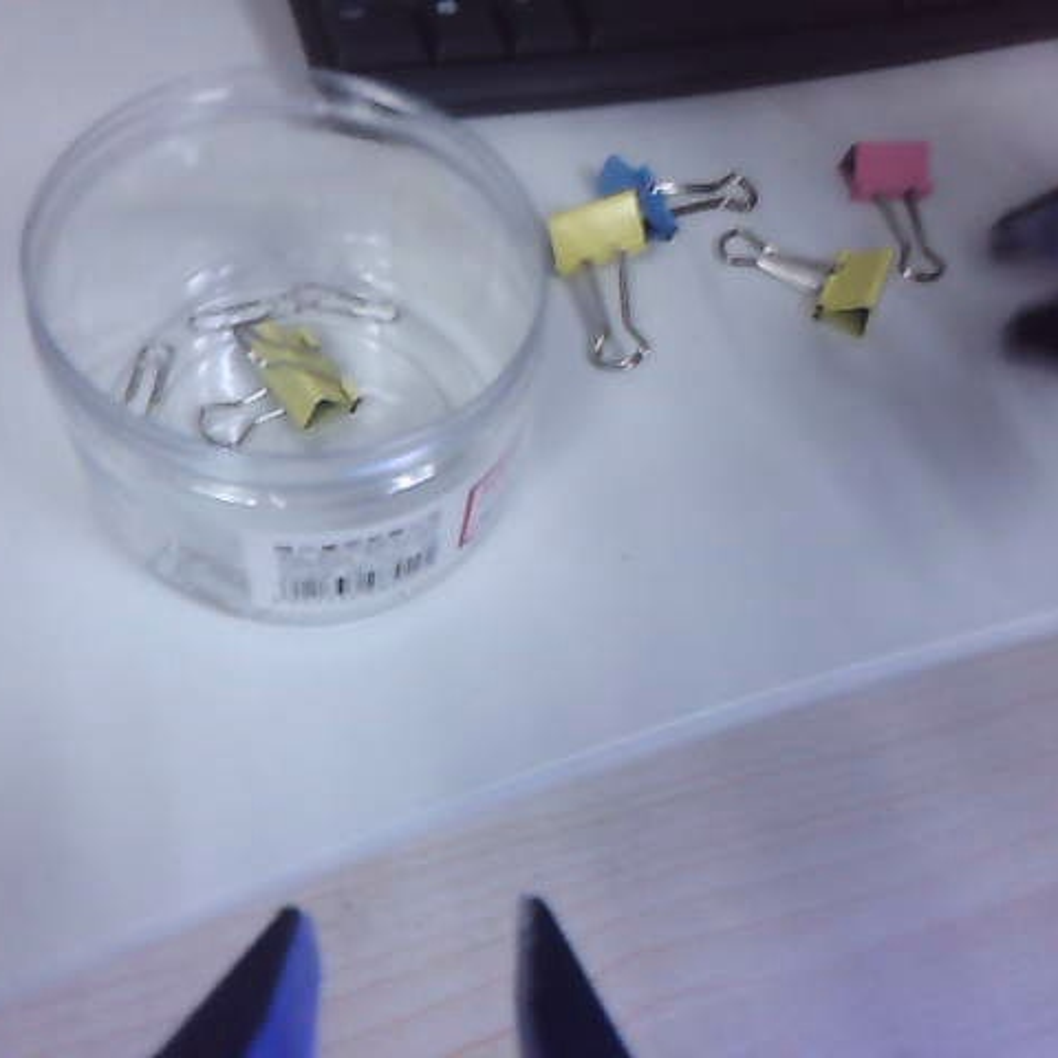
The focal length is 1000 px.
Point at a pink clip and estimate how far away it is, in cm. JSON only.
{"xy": [882, 170], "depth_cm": 31.5}
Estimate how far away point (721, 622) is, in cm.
24.2
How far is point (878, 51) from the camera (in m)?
0.337
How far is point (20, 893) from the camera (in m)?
0.193
